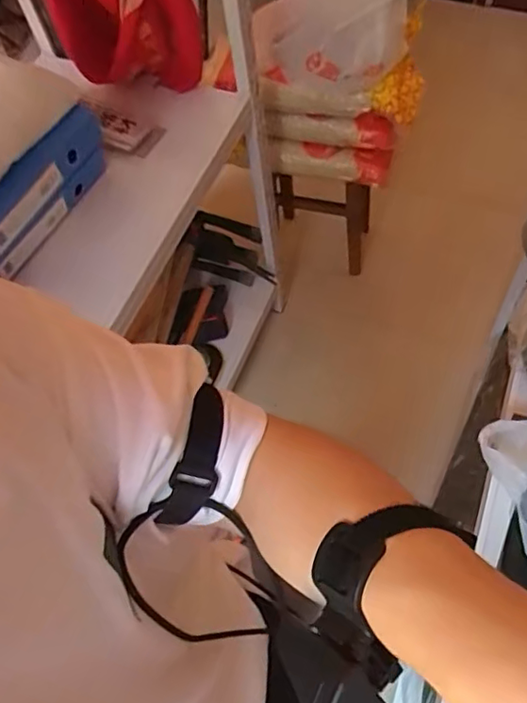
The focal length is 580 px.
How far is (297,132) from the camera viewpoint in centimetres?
142.5

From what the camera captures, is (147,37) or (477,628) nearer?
(477,628)

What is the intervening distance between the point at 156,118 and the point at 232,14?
22.9 centimetres

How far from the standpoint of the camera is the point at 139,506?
0.333 m

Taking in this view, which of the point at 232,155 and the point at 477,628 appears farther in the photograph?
the point at 232,155

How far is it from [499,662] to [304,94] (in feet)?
4.361

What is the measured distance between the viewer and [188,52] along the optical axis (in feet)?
3.718

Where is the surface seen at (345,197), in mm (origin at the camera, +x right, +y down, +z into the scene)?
(220, -403, 1538)

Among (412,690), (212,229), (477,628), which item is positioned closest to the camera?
(477,628)

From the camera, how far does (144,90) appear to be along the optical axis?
1191 millimetres

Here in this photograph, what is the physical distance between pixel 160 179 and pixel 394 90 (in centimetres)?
55.0

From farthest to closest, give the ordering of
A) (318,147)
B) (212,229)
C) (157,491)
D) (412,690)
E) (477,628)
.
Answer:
(212,229) > (318,147) > (412,690) > (157,491) > (477,628)

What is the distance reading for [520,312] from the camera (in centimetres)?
84.3

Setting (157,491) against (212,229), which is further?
(212,229)

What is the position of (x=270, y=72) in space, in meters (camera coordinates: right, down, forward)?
(0.019, -0.616, 1.329)

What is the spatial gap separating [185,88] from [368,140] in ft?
1.417

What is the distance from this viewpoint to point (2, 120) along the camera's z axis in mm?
973

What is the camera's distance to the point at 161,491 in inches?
13.17

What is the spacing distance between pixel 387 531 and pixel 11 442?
0.176 meters

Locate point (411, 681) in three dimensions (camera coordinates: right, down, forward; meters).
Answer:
(0.257, 0.575, 0.942)

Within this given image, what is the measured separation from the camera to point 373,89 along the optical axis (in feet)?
4.141

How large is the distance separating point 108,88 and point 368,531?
115.1 centimetres

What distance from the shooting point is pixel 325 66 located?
1.240 metres
